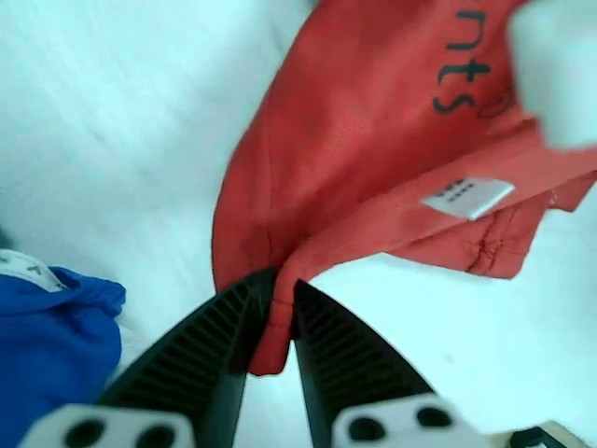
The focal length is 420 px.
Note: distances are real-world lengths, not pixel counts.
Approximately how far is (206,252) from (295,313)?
90mm

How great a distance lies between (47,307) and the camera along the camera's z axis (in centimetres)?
16.7

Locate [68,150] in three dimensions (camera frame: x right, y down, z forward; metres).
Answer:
(-0.101, -0.032, 0.187)

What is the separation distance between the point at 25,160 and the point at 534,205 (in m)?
0.221

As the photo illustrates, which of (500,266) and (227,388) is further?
(500,266)

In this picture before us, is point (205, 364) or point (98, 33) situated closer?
point (205, 364)

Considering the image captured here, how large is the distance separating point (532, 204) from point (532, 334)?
2.71 inches

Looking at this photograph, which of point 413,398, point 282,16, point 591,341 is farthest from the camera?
point 591,341

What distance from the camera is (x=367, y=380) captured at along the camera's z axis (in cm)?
8.8

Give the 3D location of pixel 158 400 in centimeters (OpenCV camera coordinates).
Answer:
(-2.7, 3.4, 8.1)

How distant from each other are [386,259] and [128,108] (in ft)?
0.432

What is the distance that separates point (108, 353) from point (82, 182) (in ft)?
0.251

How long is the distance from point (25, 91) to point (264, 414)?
19.2cm

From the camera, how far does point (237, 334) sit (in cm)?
10.3

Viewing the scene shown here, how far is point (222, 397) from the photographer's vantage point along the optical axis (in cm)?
8.8

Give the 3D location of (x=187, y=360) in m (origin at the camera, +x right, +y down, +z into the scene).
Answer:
(-0.024, 0.030, 0.093)

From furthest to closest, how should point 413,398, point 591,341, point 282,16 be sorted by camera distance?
point 591,341 → point 282,16 → point 413,398

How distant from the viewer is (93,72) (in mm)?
176

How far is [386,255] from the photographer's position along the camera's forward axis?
0.194 m

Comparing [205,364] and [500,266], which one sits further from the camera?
[500,266]

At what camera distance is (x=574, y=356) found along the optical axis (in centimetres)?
20.5

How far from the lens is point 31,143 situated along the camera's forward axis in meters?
0.187

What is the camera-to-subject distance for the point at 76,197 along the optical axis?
0.193m
